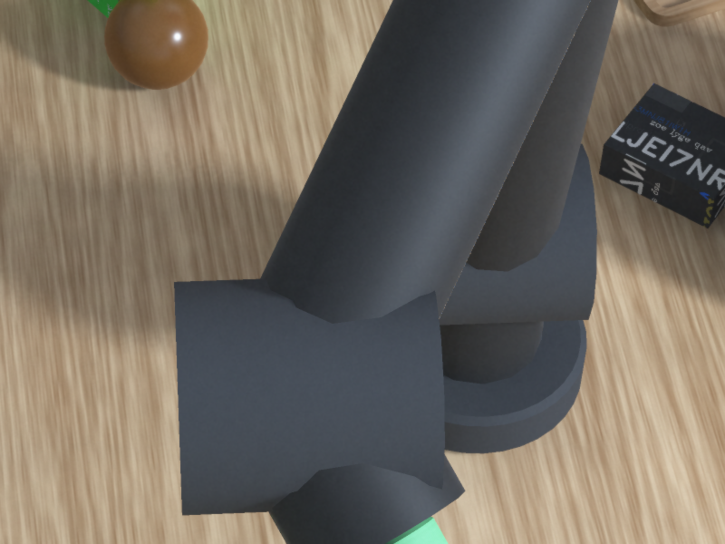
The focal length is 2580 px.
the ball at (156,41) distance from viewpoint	162 centimeters
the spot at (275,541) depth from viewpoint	146 centimeters
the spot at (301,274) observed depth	107 centimeters
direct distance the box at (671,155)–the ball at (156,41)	33 centimeters
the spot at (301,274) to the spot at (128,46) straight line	59 centimeters
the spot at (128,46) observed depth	163 centimeters
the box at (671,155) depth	161 centimeters
